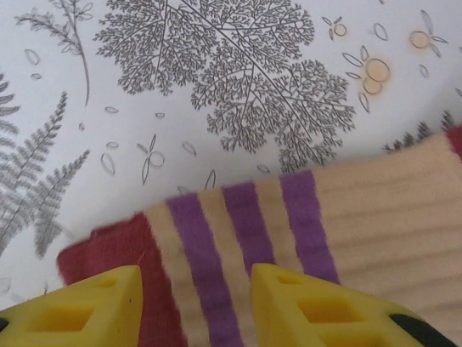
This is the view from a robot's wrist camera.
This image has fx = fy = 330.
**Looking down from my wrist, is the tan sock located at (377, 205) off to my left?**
No

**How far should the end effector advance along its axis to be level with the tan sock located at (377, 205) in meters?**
Still 0.042 m.

